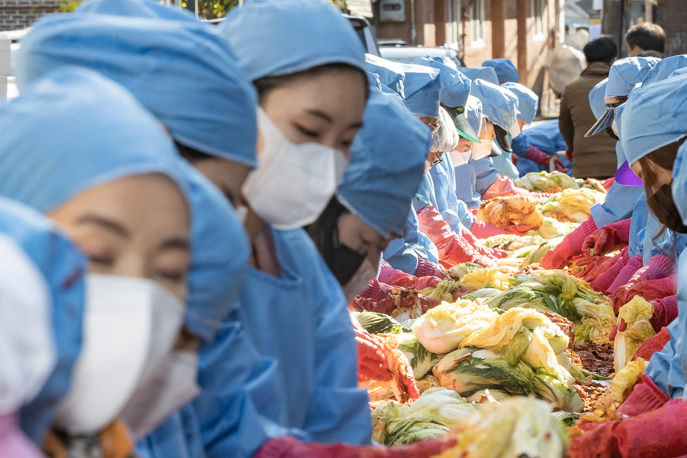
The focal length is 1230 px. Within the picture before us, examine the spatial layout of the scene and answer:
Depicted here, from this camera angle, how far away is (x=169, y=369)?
191 cm

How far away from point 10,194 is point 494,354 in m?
3.89

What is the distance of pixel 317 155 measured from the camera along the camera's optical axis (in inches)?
110

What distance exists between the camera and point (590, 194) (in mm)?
11186

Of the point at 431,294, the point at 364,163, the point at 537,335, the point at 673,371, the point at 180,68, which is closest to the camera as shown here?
the point at 180,68

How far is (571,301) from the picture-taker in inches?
267

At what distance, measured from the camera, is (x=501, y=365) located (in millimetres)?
5262

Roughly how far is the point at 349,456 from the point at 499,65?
1501cm

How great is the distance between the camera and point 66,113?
168 centimetres

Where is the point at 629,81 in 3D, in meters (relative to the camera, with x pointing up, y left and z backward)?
(1.06, -2.05, -8.77)

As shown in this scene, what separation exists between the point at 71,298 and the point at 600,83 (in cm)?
930

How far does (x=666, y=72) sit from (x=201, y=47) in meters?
5.39

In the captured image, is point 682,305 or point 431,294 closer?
point 682,305

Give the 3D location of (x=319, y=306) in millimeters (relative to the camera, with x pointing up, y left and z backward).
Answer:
(-191, 58, -3034)

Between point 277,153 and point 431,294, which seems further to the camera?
point 431,294

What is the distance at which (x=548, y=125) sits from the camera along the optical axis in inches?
676

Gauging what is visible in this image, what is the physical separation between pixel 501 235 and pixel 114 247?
29.3 feet

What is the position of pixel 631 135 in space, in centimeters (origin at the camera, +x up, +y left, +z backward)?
(38, -115, -489)

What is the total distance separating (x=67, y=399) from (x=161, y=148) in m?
0.37

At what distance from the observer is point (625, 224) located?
7808 mm

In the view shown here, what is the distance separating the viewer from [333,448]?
2506 millimetres

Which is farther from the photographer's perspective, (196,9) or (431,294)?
(196,9)

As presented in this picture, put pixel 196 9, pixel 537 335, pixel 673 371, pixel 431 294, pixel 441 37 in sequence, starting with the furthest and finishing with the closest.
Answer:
pixel 441 37
pixel 196 9
pixel 431 294
pixel 537 335
pixel 673 371
